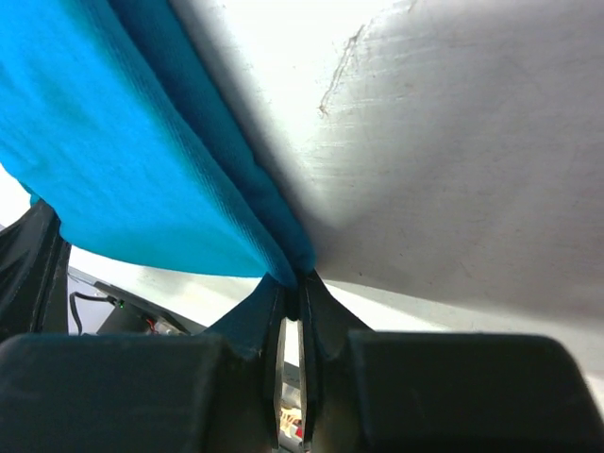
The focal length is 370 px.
Prompt: Let me know the depth of the teal t-shirt at (104, 160). No need to be exact. Answer in a sentence.
Response: The distance between the lens and the teal t-shirt at (104, 160) is 116 mm.

Prompt: whats closer to the camera the point at (292, 274) or the pale table at (453, 160)
Answer in a sentence.
Response: The nearer to the camera, of the point at (292, 274) and the pale table at (453, 160), is the pale table at (453, 160).

Prompt: please estimate depth for the point at (185, 87)
No need to be exact. Answer in a sentence.
Response: The distance between the lens and the point at (185, 87) is 83 mm.

Prompt: How far would I have to move to get from the pale table at (453, 160) to the teal t-shirt at (104, 160) in a straight line? No need to be exact. Answer in a sentence.
Response: A straight line from the pale table at (453, 160) to the teal t-shirt at (104, 160) would be 102 mm long.

